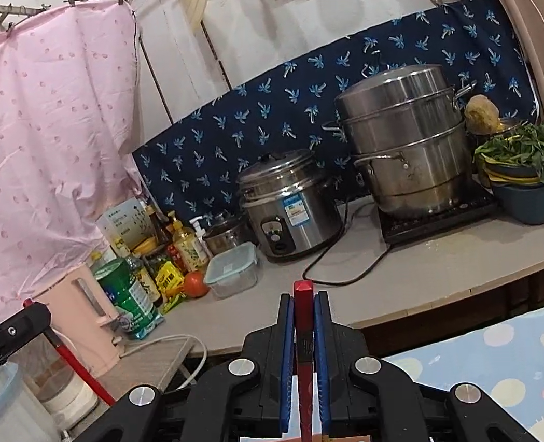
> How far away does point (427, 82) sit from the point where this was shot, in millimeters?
552 mm.
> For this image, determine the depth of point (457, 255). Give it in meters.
0.545 m.
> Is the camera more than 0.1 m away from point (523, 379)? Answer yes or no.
Yes.
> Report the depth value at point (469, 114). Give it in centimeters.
65.3 cm.
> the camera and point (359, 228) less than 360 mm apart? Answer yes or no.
No.
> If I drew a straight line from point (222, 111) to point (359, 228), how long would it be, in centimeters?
59.5 cm.
